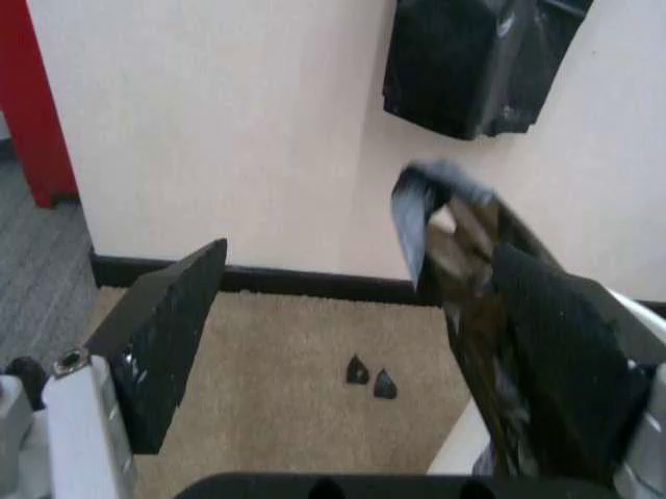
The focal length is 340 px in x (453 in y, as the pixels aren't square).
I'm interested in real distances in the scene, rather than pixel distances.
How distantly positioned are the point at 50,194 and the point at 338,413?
67.3 cm

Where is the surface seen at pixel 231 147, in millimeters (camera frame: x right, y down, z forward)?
(-158, -121, 527)

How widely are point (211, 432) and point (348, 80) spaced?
17.86 inches

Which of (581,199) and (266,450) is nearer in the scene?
(266,450)

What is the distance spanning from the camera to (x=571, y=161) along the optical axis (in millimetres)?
609

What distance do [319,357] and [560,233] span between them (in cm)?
53.7

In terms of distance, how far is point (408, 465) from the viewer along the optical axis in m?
0.56

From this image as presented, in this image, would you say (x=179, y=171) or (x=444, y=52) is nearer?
(x=444, y=52)

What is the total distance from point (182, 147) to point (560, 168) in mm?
658

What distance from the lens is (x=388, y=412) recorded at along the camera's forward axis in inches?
23.98

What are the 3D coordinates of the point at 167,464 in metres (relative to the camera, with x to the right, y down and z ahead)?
(-0.240, 0.234, 0.484)

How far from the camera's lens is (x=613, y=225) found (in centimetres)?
70.8

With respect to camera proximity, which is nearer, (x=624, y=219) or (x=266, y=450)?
(x=266, y=450)

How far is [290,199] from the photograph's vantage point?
0.59m

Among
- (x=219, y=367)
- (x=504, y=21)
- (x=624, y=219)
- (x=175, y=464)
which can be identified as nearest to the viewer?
(x=504, y=21)

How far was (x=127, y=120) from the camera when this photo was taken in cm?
48.6

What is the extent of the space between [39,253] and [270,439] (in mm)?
531

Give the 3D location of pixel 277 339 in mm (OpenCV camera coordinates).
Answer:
(-105, 129, 646)

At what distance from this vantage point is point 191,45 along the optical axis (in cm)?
44.4

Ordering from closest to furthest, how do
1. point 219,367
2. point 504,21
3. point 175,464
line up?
point 504,21
point 175,464
point 219,367

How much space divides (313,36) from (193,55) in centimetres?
16.4

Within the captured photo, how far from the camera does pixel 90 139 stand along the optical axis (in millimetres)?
494

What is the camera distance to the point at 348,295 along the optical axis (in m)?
0.73
